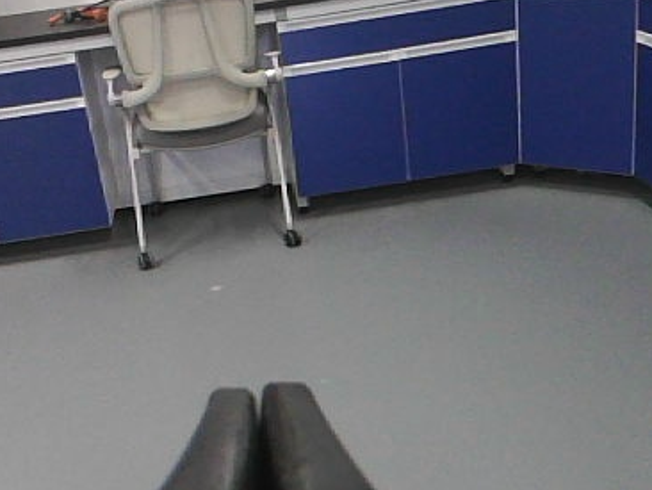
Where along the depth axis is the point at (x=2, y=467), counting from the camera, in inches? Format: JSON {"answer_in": 72.2}
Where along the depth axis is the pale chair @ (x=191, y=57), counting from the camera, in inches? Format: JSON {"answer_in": 100.2}
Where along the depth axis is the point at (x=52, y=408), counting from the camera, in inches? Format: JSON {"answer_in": 79.8}
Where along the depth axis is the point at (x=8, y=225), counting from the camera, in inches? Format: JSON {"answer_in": 112.2}
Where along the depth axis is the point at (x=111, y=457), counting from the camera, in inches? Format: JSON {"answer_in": 71.8}
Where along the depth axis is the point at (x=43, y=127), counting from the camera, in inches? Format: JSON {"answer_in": 108.1}
